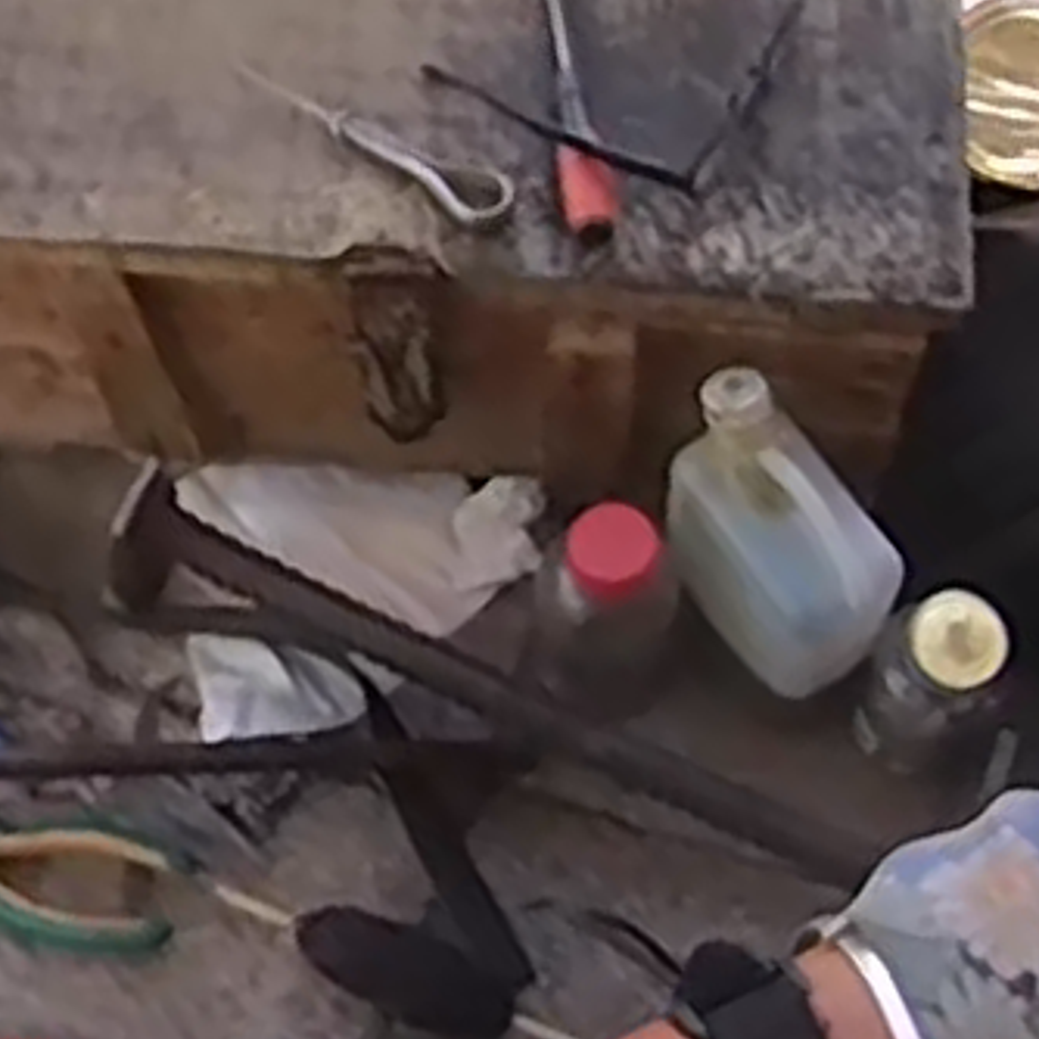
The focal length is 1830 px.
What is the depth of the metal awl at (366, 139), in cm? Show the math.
Endpoints: (240, 74), (517, 191)
True size: about 13.3 cm
Size in pixels = sqrt((517 - 240)^2 + (191 - 74)^2) = 301 px
Depth = focal length * true size / size in pixels = 1830 * 13.3 / 301 = 80.9 cm
